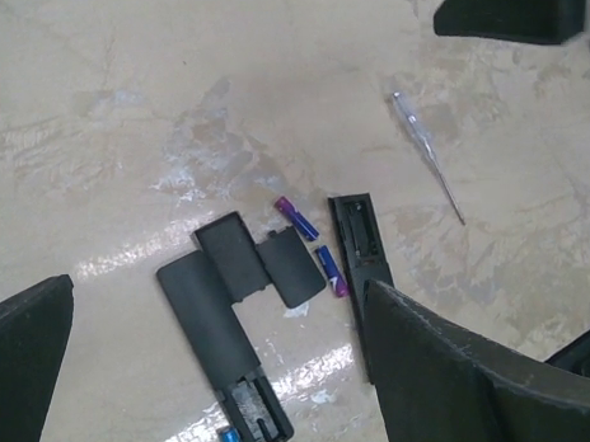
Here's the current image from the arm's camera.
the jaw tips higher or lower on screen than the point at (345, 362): Higher
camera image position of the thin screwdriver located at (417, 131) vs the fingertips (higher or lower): Higher
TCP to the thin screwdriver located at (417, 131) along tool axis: 27.9 cm
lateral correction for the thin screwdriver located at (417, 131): Right
